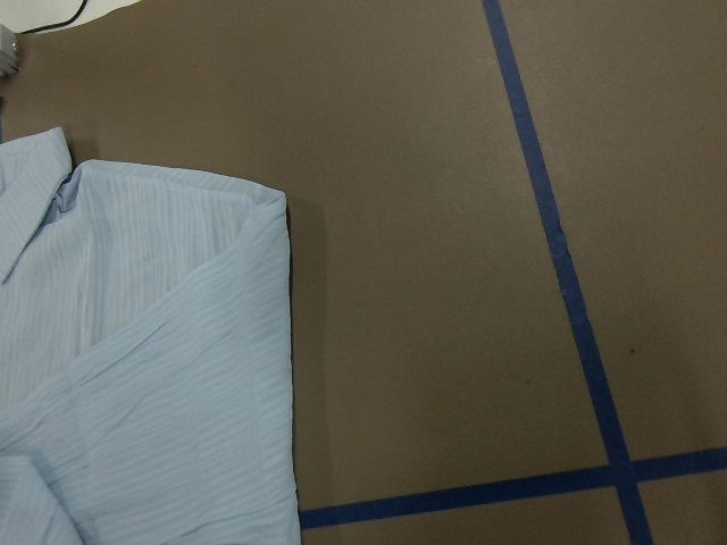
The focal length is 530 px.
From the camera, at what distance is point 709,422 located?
0.839 feet

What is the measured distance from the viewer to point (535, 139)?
31.4cm

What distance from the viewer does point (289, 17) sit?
0.386 m

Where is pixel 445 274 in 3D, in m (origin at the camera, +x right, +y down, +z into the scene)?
(0.047, 0.002, 0.308)

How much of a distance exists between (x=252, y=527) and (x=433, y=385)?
123 mm

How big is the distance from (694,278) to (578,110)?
0.378 ft

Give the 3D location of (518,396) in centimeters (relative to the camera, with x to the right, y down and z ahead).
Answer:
(8.2, 6.8, 28.2)

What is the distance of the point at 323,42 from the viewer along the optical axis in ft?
1.221

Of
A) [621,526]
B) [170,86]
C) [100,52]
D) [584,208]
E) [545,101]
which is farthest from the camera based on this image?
[100,52]

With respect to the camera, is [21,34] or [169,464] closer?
[169,464]

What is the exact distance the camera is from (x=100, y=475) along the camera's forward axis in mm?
328

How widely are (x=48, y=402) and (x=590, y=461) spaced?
34.1 cm

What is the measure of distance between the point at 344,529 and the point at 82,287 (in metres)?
0.245

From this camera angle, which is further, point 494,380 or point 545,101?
point 545,101

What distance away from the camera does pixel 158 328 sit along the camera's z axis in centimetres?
34.8

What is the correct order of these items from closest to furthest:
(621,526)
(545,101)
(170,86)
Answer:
(621,526) < (545,101) < (170,86)

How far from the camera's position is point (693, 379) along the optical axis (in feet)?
0.859

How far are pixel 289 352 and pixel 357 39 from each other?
0.220 meters

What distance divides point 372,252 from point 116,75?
264 millimetres

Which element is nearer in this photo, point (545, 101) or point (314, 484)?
point (314, 484)

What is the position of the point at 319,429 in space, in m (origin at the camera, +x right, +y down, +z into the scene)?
(-0.026, 0.092, 0.304)

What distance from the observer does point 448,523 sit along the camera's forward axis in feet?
0.903

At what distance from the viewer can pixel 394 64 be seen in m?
0.353
